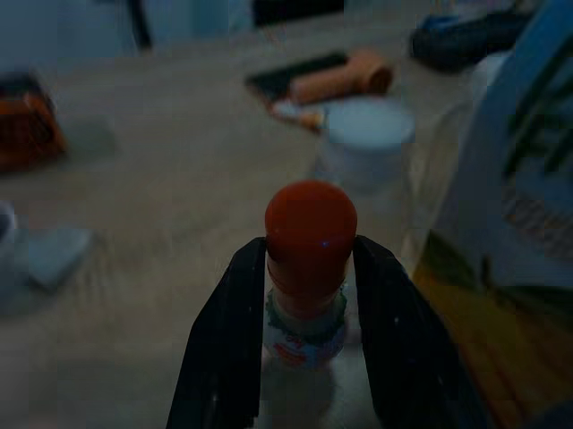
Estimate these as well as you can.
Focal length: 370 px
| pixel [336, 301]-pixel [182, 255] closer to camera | pixel [336, 301] |
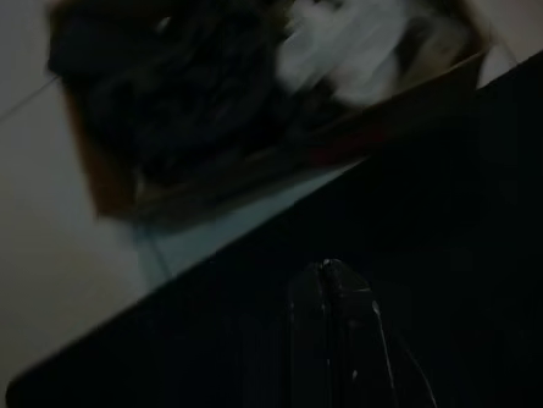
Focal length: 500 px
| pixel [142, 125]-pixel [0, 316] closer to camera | pixel [142, 125] |
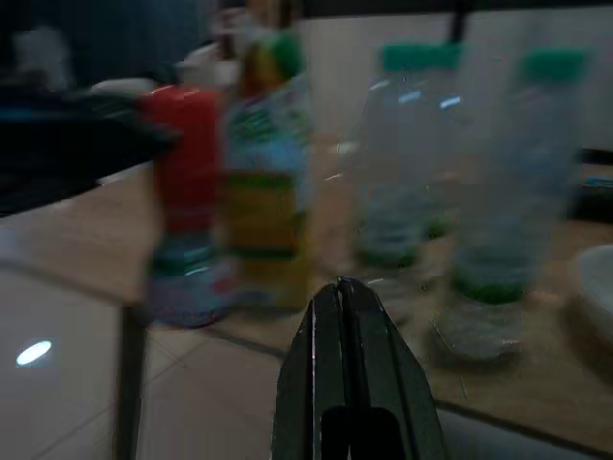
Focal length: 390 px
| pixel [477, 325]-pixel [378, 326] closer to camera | pixel [378, 326] |
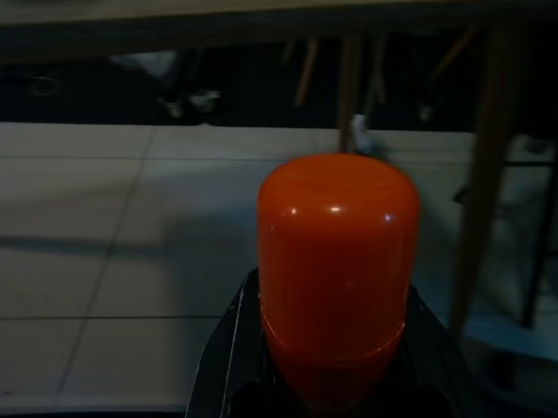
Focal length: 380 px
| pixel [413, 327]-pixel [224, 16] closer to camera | pixel [413, 327] |
